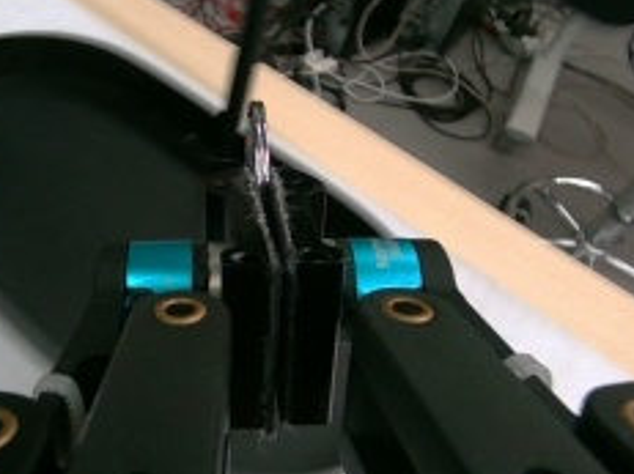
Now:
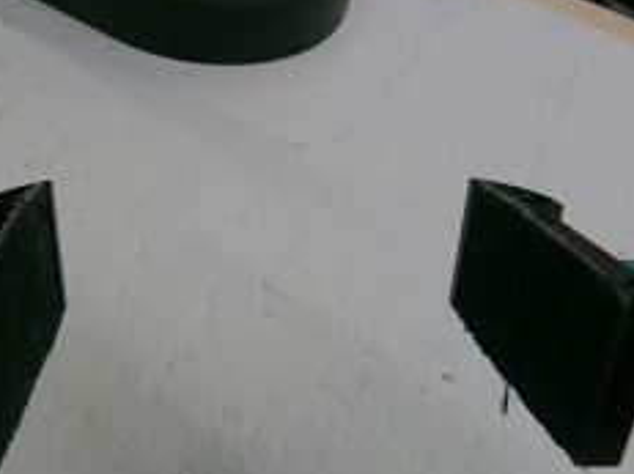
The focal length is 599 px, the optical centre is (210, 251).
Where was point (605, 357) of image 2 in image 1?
on the gripper
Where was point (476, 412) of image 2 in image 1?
out of view
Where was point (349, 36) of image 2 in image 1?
hidden
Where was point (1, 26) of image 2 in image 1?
hidden
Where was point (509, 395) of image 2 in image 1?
out of view
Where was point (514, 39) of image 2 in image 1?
hidden
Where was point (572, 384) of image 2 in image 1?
on the gripper
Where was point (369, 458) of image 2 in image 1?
out of view
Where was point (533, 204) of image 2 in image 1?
on the gripper
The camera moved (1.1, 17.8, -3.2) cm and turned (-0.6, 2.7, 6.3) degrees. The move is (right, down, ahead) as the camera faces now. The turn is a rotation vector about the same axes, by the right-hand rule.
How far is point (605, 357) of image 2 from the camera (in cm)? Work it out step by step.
Match in image 1: it moves with the camera, so can't triangulate
Depth ≈ 7.6 cm
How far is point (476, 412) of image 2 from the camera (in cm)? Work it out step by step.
Match in image 1: out of view, so can't triangulate
Depth ≈ 17.9 cm
